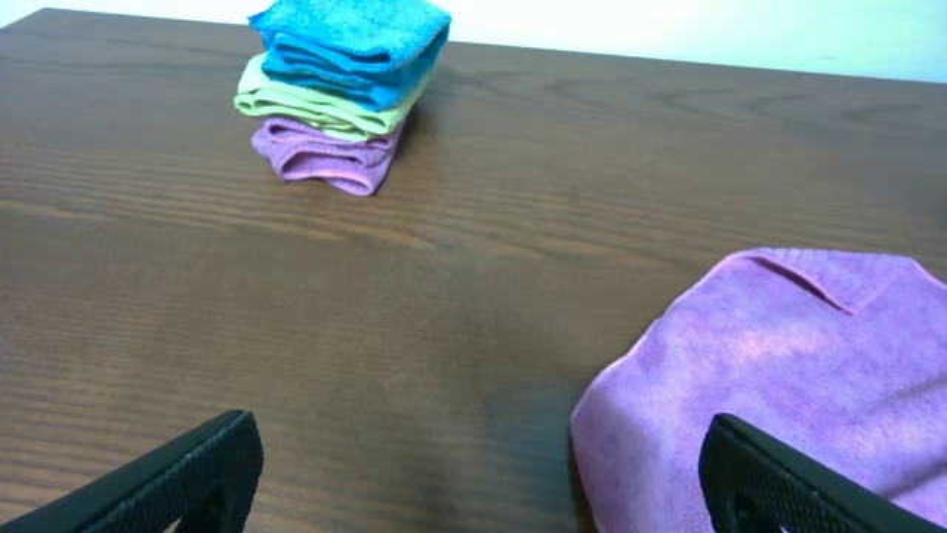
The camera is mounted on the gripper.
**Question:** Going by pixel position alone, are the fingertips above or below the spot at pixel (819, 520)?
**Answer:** above

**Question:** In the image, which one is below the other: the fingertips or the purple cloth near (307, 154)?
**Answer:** the fingertips

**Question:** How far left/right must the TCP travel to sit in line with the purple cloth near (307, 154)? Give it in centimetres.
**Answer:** left 12.6 cm

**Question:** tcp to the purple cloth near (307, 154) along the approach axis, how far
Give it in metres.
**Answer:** 0.281 m

